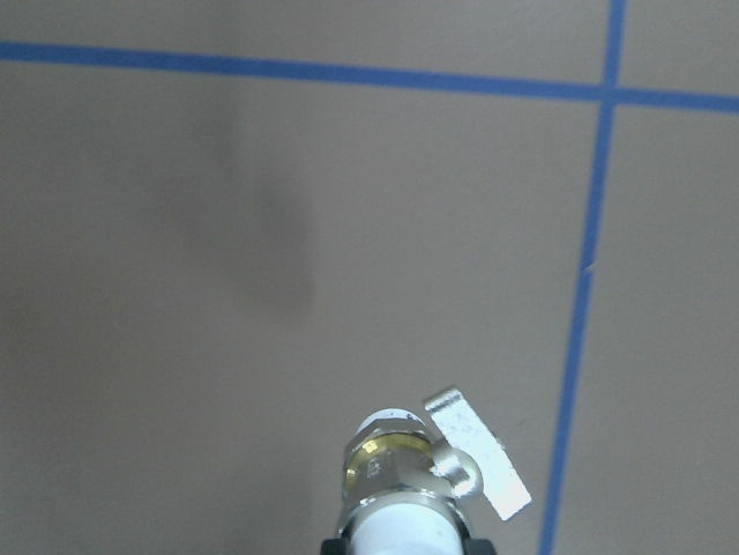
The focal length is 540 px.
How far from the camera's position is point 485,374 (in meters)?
0.34

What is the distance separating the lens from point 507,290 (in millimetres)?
336

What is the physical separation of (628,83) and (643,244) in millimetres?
99

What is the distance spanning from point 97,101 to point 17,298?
0.12 meters

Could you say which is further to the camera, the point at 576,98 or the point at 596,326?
the point at 596,326

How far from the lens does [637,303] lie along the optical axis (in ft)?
1.13

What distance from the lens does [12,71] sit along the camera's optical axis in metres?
0.30

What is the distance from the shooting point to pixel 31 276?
314 mm

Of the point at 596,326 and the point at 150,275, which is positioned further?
the point at 596,326

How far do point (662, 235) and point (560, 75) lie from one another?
0.390 feet

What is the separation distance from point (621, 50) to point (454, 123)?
11.0 centimetres

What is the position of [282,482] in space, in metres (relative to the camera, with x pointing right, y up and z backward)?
(-0.056, -0.130, -0.344)

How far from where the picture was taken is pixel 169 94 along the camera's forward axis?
0.31 m

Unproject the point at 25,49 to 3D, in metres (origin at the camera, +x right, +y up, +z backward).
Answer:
(-0.191, 0.128, -0.296)

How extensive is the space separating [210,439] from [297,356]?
0.08m

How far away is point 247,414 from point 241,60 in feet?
0.69

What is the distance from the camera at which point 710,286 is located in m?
0.34

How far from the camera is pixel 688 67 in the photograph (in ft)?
1.06

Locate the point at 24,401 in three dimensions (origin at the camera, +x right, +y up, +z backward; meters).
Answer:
(-0.209, -0.074, -0.324)

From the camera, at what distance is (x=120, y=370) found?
1.071 feet
